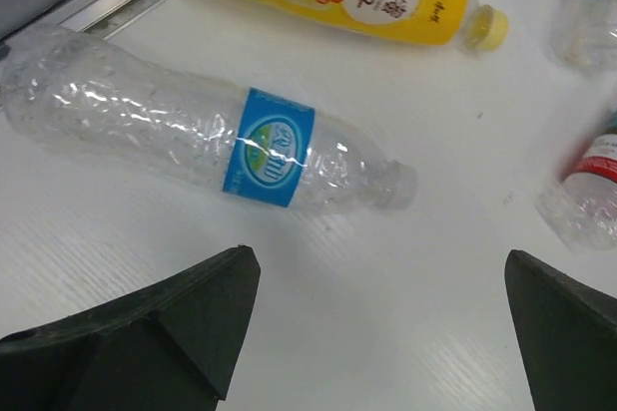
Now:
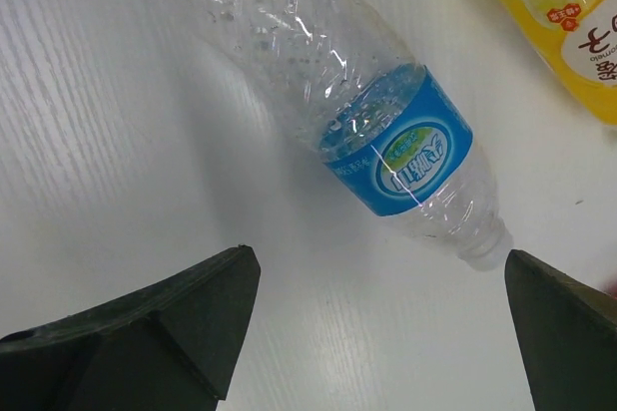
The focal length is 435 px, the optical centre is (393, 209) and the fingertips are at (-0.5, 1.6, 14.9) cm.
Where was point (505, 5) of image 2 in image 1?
[293, 12]
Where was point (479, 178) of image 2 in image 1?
[338, 137]
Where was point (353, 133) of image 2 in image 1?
[219, 158]
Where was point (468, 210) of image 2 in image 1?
[341, 164]
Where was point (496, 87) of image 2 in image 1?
[342, 70]
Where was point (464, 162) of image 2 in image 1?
[314, 132]
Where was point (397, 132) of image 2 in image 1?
[245, 139]
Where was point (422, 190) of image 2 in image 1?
[293, 168]
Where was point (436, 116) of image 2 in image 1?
[270, 113]
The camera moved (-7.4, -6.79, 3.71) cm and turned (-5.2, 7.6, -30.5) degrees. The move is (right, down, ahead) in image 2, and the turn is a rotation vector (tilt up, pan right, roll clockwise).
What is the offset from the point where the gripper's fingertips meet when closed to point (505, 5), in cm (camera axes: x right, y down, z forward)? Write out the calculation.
Match in image 1: (293, 12)
Lens distortion: small
Without the rotation = (293, 12) rotated by (5.2, -7.6, 30.5) degrees = (362, -83)
Shift in x = 362 - 505 = -143 px
Pixels from centre = 362 - 393 = -31 px
Depth = (focal length * move right - pixels from centre * move ahead) / shift = (435 * (-7.4) - (-31) * 3.71) / (-143) = (-3219 - (-115.01)) / (-143) = -3103.99 / (-143) = 21.7 cm
Right of the camera ~ 5.7 cm
Down from the camera ~ -10.3 cm
From the fingertips = (right, down, depth) - fingertips = (5.7, -10.3, 21.7) - (-0.5, 1.6, 14.9) = (6.2, -11.9, 6.8) cm
Between the fingers? no
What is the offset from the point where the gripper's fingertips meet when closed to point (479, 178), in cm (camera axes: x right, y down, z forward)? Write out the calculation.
Match in image 1: (338, 137)
Lens distortion: small
Without the rotation = (338, 137) rotated by (5.2, -7.6, 30.5) degrees = (336, 61)
Shift in x = 336 - 479 = -143 px
Pixels from centre = 336 - 393 = -57 px
Depth = (focal length * move right - pixels from centre * move ahead) / shift = (435 * (-7.4) - (-57) * 3.71) / (-143) = (-3219 - (-211.47)) / (-143) = -3007.53 / (-143) = 21.0 cm
Right of the camera = (x - centre x) * depth / focal length = (479 - 393) * 21.0 / 435 = 4.2 cm
Down from the camera = (y - centre y) * depth / focal length = (178 - 209) * 21.0 / 435 = -1.5 cm
From the fingertips = (right, down, depth) - fingertips = (4.2, -1.5, 21.0) - (-0.5, 1.6, 14.9) = (4.7, -3.1, 6.1) cm
Between the fingers? no
